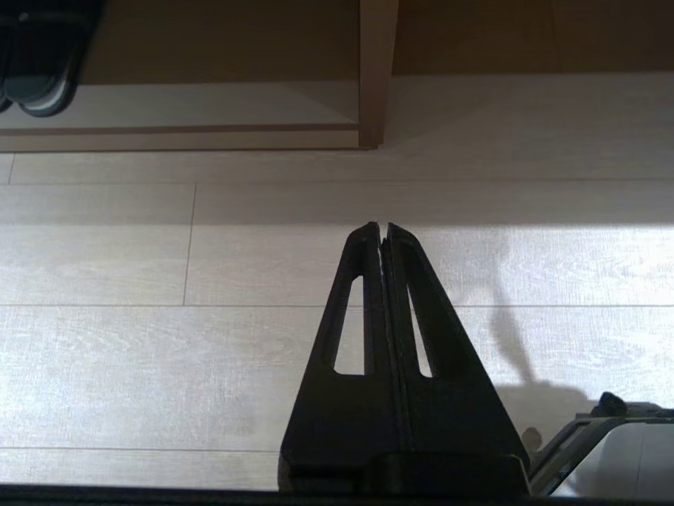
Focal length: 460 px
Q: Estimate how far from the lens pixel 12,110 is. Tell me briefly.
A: About 68 centimetres from the camera.
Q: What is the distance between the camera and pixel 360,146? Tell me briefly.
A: 72 centimetres, roughly.
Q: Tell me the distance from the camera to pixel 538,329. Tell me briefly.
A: About 64 centimetres.
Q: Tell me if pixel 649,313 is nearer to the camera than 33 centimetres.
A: no
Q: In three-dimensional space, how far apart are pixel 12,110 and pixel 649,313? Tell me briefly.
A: Around 98 centimetres.
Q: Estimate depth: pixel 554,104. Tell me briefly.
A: Looks like 73 centimetres.
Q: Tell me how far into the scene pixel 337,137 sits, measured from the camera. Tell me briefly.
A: Estimated at 70 centimetres.
